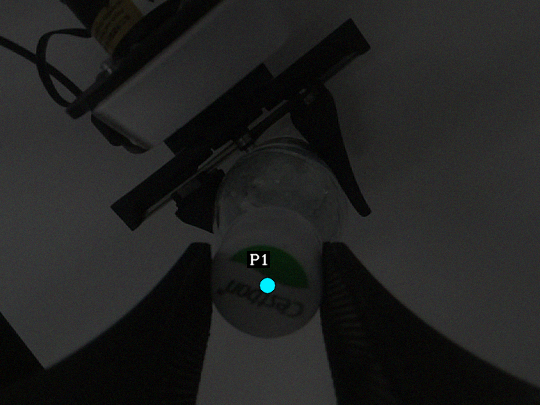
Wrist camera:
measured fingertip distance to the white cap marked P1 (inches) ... 0.8
